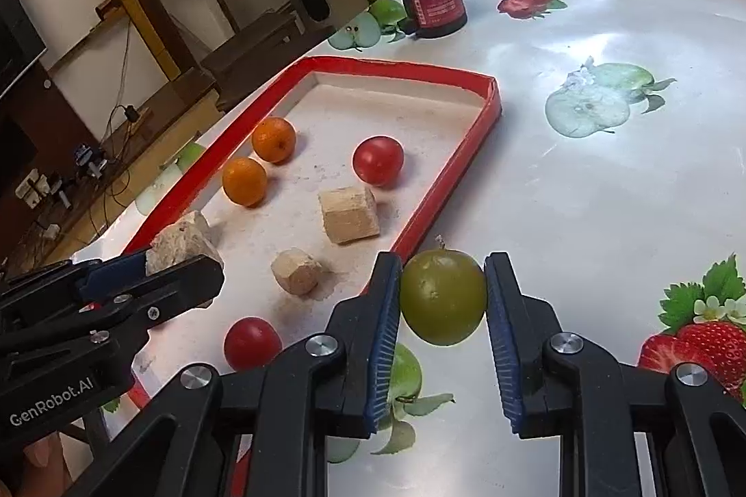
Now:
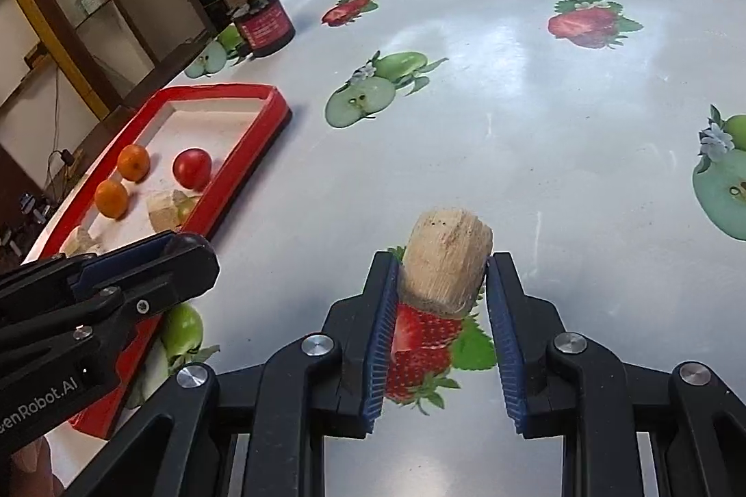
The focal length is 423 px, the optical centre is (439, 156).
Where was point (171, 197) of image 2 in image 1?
[362, 196]
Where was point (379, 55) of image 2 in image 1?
[593, 62]
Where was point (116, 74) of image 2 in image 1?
[191, 35]
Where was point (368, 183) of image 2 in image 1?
[629, 207]
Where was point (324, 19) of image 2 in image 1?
[501, 8]
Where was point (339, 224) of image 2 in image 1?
[606, 253]
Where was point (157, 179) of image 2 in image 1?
[309, 164]
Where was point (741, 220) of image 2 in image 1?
out of view
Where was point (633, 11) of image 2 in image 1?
out of view
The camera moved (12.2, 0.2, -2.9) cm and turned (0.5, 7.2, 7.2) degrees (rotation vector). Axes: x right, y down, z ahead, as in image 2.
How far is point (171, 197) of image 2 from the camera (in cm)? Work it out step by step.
In image 1: (362, 196)
Lens distortion: too large to triangulate
Depth: about 25.6 cm
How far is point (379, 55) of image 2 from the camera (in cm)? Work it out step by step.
In image 1: (593, 62)
Lens distortion: too large to triangulate
Depth: about 35.3 cm
